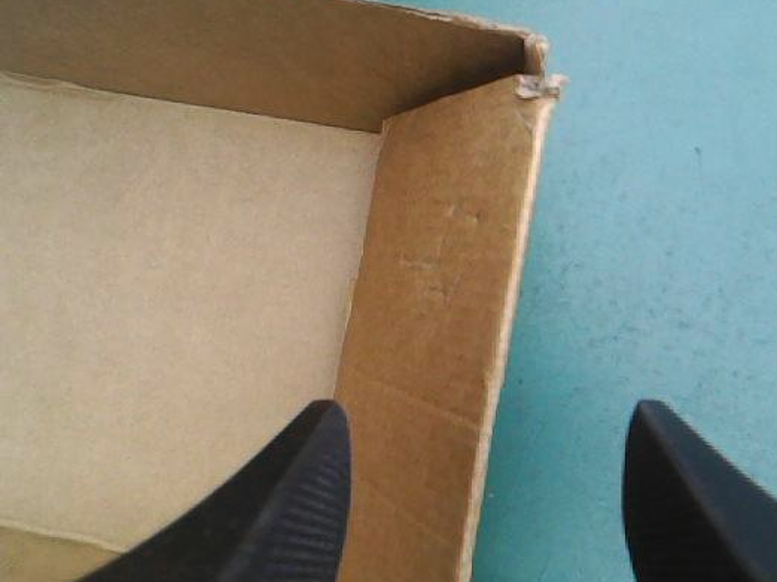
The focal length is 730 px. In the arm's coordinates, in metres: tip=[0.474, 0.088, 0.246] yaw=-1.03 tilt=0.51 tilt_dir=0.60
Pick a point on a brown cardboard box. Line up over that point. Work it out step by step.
Brown cardboard box: pixel (195, 282)
Spot straight below the gripper: (487, 406)
Gap right in the picture ≈ -0.110 m
Gap up in the picture ≈ 0.045 m
Picture right, in the arm's axes = (cos(yaw), sin(yaw)) = (cos(-1.03), sin(-1.03)) = (0.515, -0.857)
Picture up, in the arm's axes = (-sin(yaw), cos(yaw)) = (0.857, 0.515)
Move = gap right × picture right + gap up × picture up = -0.110 × (0.515, -0.857) + 0.045 × (0.857, 0.515) = (-0.018, 0.117) m
Target = tip + move = (0.474, 0.088) + (-0.018, 0.117) = (0.456, 0.205) m
Length of the move = √((-0.018)² + 0.117²) = 0.118 m
Lined up before moving (within 0.02 m)? 0.118 ≥ 0.02, so no
